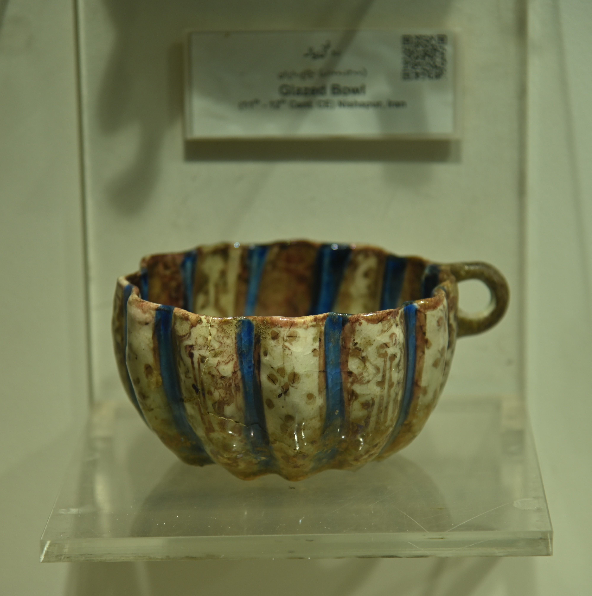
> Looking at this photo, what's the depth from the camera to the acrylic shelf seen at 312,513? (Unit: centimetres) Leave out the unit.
39.3
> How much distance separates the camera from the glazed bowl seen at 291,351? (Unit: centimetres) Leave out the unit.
35.8
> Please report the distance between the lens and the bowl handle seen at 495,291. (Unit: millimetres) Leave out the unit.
429
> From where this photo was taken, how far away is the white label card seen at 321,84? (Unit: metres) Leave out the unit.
0.467
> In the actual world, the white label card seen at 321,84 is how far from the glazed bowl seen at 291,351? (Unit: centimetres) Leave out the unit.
15.4
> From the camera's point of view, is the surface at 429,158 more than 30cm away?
Yes.
